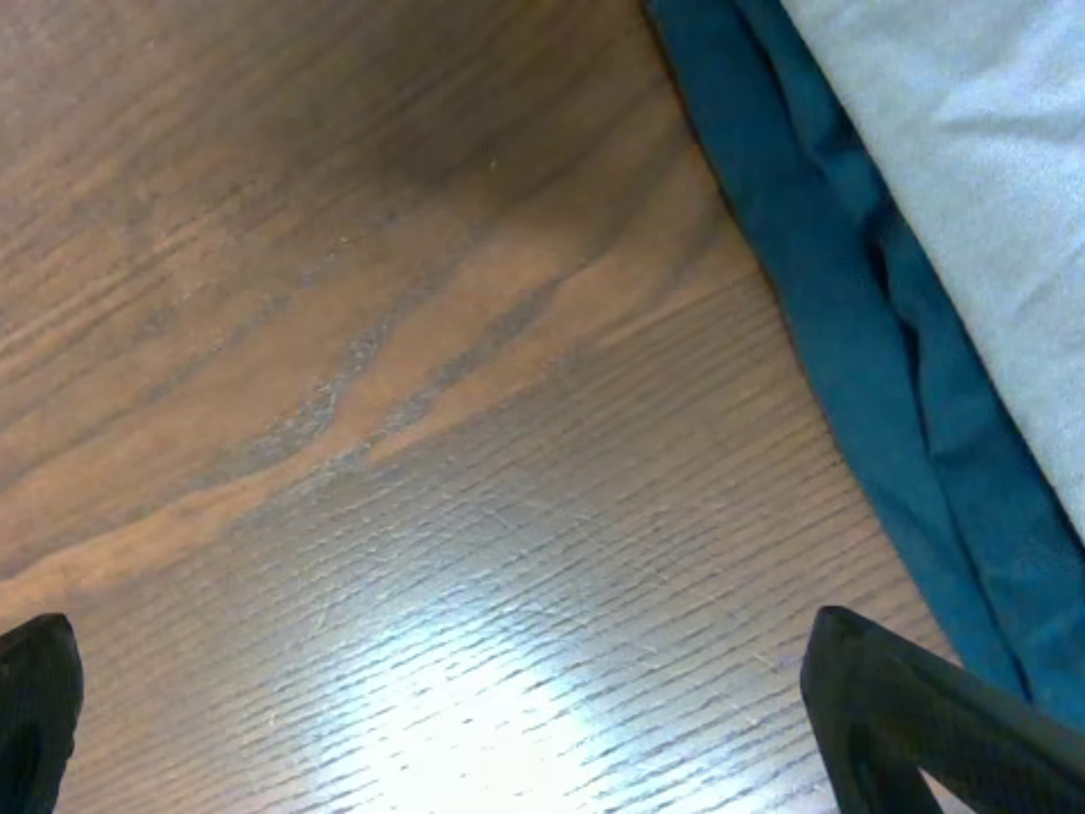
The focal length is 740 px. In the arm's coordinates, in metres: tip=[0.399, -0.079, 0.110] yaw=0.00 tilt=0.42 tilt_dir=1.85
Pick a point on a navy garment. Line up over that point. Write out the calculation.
Navy garment: pixel (932, 448)
Spot straight below the gripper: (489, 514)
Error right in the image ≈ 0.118 m
Error up in the image ≈ 0.021 m
Image right, in the arm's axes = (cos(yaw), sin(yaw)) = (cos(0.00), sin(0.00)) = (1.000, 0.000)
Image up, in the arm's axes = (-sin(yaw), cos(yaw)) = (0.000, 1.000)
Move = error right × image right + error up × image up = 0.118 × (1.000, 0.000) + 0.021 × (0.000, 1.000) = (0.118, 0.021) m
Goal = tip + move = (0.399, -0.079) + (0.118, 0.021) = (0.517, -0.058) m
Distance to move = √(0.118² + 0.021²) = 0.120 m
Lined up before moving (within 0.02 m)? 0.120 ≥ 0.02, so no
